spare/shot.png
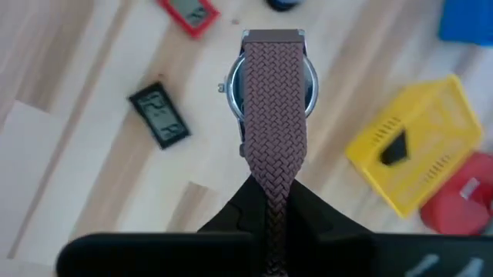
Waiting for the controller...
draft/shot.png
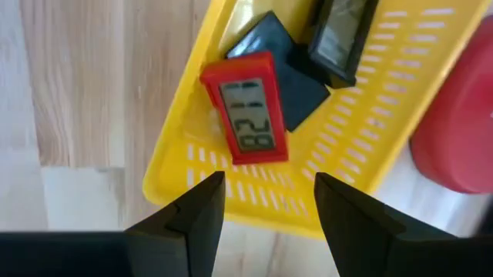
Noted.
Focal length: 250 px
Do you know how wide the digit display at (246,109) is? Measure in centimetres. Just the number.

2.1

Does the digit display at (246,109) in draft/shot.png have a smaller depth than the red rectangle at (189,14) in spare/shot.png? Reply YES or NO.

YES

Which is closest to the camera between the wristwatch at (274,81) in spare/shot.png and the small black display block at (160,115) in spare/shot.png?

wristwatch

